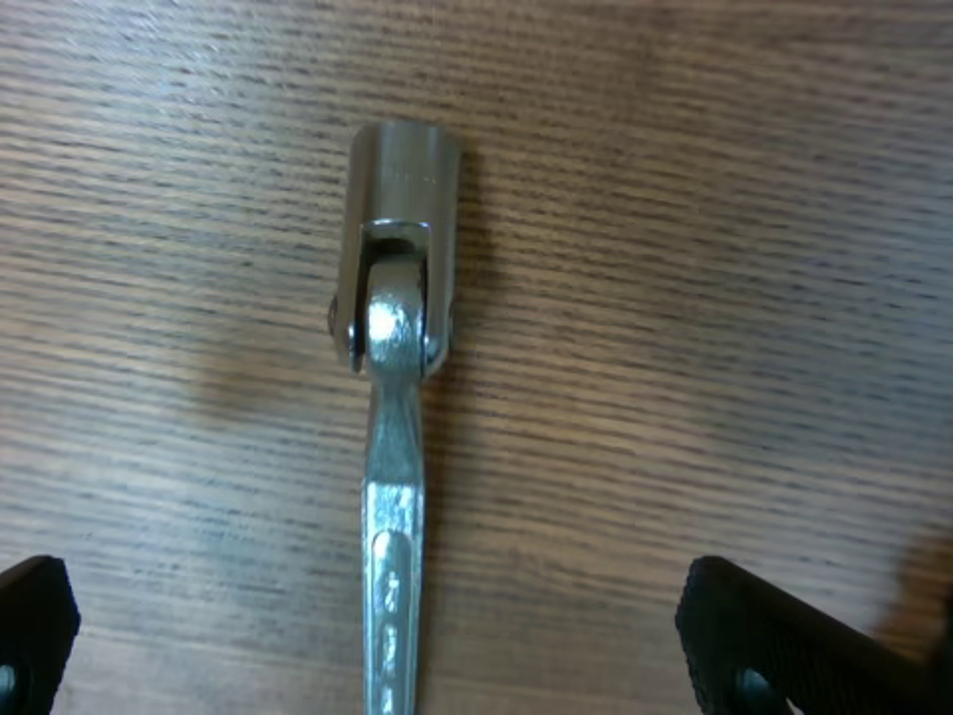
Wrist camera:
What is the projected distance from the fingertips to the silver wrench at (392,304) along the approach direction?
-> 0.6 centimetres
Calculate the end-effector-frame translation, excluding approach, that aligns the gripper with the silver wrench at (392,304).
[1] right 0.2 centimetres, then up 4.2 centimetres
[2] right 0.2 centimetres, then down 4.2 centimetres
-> [1] right 0.2 centimetres, then up 4.2 centimetres
